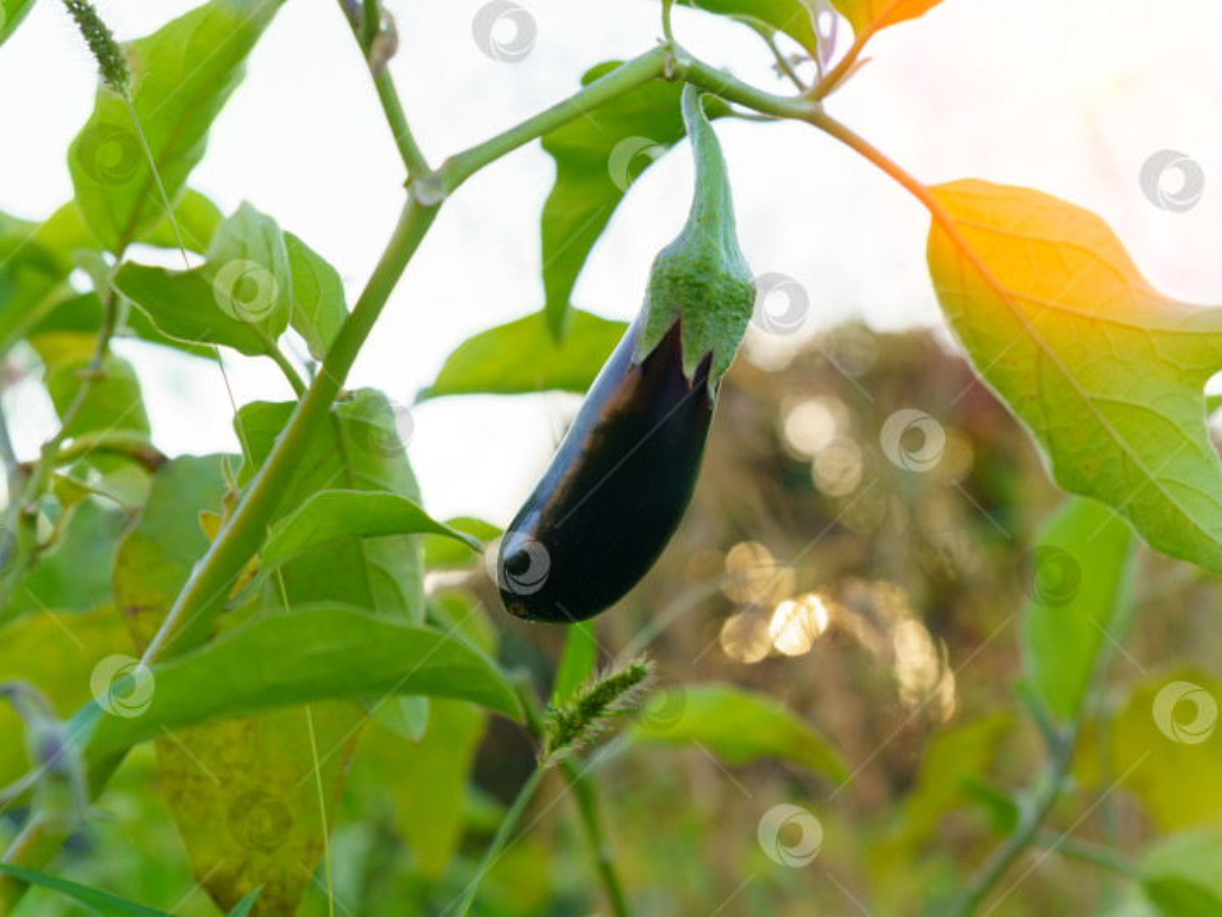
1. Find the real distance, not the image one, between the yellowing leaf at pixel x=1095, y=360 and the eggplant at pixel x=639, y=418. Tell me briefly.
Just about 183 mm.
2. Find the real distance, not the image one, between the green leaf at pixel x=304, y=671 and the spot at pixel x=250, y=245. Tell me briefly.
Just about 133 mm.
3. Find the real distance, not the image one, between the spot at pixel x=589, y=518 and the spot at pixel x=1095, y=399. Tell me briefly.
Just about 201 mm.
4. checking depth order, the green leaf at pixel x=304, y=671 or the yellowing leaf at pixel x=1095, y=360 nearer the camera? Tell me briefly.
The green leaf is closer to the camera.
